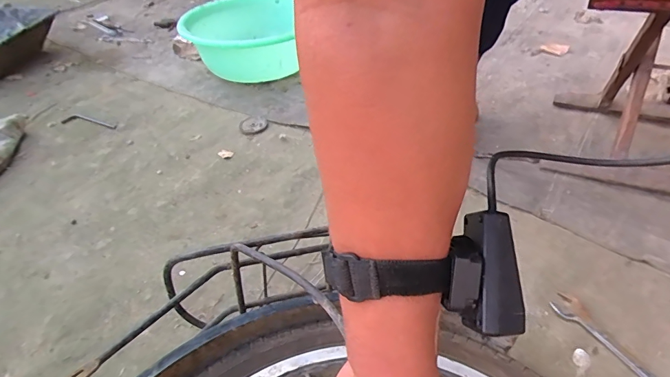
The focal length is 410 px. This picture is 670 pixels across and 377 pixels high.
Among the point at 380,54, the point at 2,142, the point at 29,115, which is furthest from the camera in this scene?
the point at 29,115

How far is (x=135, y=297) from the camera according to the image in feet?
1.785

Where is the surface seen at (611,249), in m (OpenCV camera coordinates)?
(0.392, 0.086, 0.586)

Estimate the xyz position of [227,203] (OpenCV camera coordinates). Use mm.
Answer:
(-179, 26, 687)

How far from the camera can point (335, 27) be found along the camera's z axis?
0.182 metres

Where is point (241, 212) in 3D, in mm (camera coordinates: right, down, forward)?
(-151, 40, 668)

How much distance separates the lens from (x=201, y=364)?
0.392 m

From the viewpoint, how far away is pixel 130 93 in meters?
0.974

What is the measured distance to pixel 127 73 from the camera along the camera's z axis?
1.077 meters

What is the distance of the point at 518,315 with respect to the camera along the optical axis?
0.236 meters

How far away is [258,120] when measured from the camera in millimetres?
864

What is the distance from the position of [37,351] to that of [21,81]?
819mm

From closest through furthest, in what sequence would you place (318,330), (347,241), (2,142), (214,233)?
(347,241) → (318,330) → (214,233) → (2,142)

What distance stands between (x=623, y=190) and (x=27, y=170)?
103.2 cm

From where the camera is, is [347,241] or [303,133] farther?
[303,133]

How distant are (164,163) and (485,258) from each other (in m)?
0.681

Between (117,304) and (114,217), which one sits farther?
(114,217)

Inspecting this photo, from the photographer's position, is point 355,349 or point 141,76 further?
point 141,76

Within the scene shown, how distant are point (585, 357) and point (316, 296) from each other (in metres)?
0.240

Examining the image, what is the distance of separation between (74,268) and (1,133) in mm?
392

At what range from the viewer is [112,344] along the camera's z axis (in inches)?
19.66

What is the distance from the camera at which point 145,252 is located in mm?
602

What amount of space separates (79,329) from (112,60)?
34.16 inches
